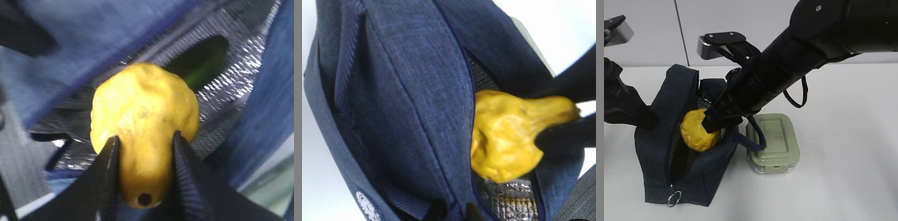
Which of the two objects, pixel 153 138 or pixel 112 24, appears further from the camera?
pixel 112 24

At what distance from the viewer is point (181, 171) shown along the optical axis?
0.088 meters

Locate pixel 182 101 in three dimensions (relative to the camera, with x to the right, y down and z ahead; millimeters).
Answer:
(19, 0, 124)

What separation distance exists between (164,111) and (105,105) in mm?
31

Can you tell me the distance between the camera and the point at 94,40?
0.151 meters

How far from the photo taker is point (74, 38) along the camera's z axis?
0.152 metres

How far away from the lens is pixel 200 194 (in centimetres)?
6.8

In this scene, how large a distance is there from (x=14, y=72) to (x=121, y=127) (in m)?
0.100

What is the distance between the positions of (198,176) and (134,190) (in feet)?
0.110

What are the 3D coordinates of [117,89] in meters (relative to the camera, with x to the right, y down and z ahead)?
(-0.016, -0.007, 0.116)

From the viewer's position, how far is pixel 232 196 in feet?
0.222

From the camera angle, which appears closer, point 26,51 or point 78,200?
point 78,200

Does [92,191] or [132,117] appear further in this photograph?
[132,117]

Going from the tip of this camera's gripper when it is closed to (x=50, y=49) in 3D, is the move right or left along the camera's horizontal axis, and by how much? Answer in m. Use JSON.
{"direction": "left", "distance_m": 0.065}

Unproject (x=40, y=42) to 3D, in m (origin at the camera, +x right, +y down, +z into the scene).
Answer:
(-0.069, -0.038, 0.146)

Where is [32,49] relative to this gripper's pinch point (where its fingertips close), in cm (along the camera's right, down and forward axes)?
(-7.3, -5.9, 2.6)

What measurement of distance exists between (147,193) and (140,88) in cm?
4.9

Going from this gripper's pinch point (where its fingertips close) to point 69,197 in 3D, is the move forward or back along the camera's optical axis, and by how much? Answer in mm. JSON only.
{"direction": "back", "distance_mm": 54}

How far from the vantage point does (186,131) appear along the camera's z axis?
12.6cm

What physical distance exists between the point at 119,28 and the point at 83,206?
116 millimetres

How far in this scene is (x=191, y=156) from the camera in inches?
3.67

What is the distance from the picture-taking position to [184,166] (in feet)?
0.285

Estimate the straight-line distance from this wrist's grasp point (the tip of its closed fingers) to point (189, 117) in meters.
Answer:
0.031

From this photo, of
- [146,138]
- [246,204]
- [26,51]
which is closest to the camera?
[246,204]

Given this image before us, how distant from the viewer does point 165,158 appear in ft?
0.335

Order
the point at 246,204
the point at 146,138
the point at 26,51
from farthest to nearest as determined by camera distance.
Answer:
the point at 26,51 > the point at 146,138 > the point at 246,204

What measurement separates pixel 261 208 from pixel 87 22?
140 mm
